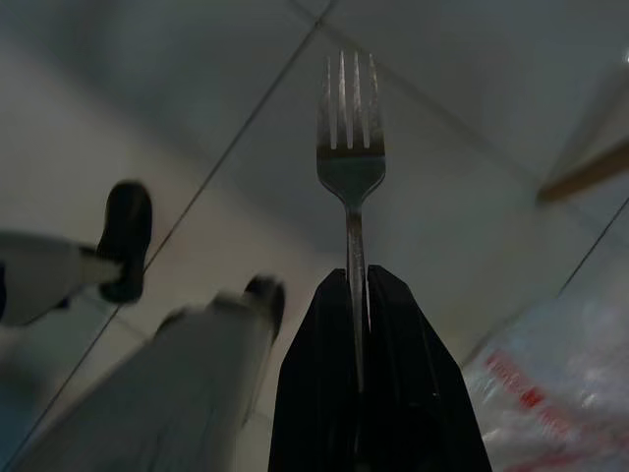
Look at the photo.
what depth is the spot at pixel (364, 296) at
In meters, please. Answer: 0.090 meters
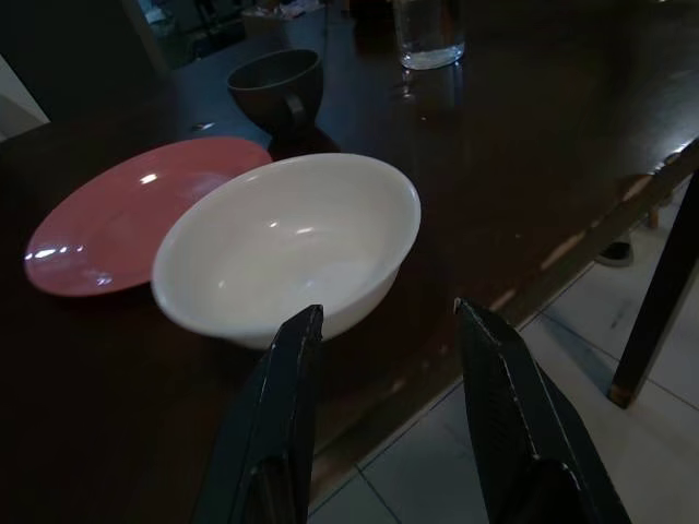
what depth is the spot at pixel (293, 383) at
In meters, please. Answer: 0.077 meters
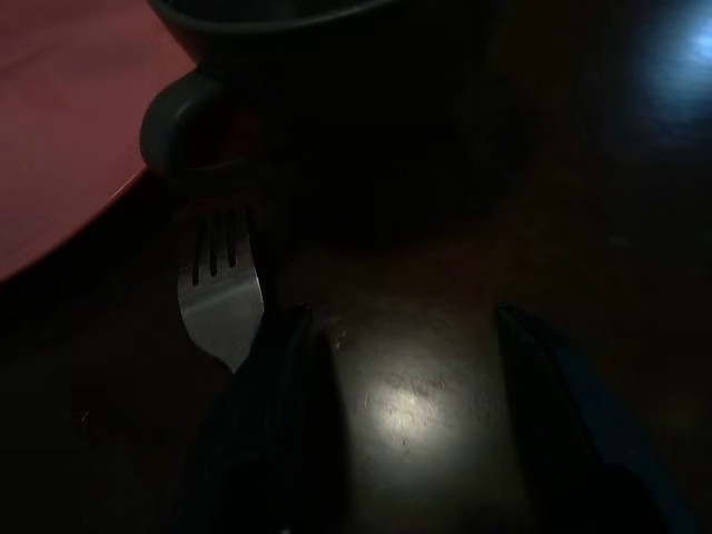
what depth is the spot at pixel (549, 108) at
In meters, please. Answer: 0.142 meters
